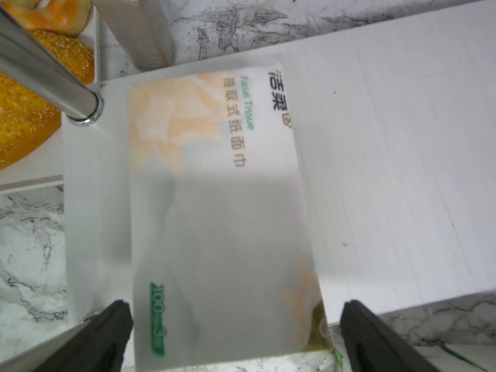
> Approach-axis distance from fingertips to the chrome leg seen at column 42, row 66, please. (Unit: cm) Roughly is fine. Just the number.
8
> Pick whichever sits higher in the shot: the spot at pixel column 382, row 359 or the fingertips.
the fingertips
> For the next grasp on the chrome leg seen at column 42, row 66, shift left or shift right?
left
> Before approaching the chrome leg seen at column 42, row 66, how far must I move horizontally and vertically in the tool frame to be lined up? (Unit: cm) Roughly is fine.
left by 10 and up by 9
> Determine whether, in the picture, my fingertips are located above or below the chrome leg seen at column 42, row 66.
below
